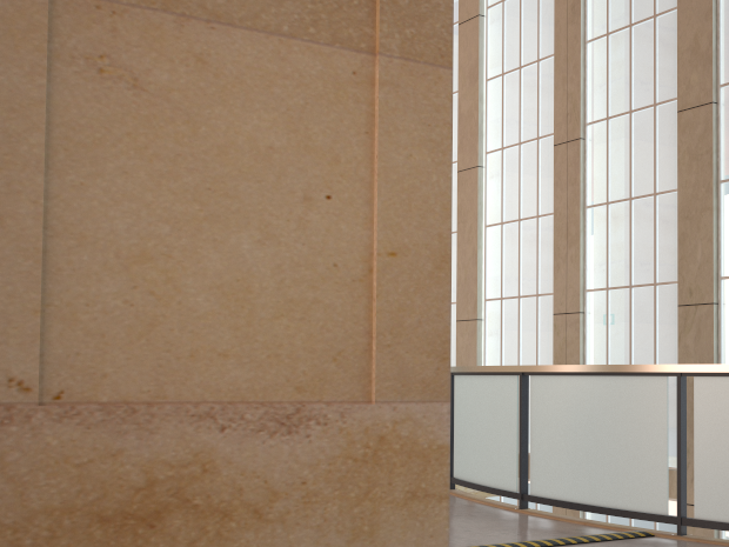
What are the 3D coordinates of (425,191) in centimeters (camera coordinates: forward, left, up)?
(636, -37, 50)

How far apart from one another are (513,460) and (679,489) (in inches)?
105

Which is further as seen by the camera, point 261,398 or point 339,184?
point 339,184

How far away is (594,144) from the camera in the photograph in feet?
68.4

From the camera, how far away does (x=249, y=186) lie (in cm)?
579

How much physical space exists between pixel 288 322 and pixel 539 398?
707cm

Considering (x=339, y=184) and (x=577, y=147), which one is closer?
(x=339, y=184)

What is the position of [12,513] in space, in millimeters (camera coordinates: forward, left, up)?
(4959, 1688, -1150)

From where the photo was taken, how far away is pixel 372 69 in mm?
6272

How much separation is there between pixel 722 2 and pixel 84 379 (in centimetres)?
1608

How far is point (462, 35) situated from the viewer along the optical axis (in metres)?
24.7

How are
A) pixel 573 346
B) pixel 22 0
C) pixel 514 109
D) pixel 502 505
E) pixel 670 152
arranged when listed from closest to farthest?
pixel 22 0, pixel 502 505, pixel 670 152, pixel 573 346, pixel 514 109

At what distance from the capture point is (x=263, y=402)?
18.8 feet

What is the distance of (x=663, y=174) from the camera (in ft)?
63.1

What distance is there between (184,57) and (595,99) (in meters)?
16.4

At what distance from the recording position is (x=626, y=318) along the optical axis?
19.8 m

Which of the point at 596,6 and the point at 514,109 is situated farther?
the point at 514,109

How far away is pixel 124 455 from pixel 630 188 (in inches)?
634

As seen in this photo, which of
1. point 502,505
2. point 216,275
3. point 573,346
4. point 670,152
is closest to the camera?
point 216,275

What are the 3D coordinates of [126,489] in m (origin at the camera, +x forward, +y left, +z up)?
(5.26, 1.21, -1.10)

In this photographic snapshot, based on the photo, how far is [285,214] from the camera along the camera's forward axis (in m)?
5.89

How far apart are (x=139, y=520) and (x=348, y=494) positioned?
1.24 m

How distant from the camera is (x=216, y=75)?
574cm
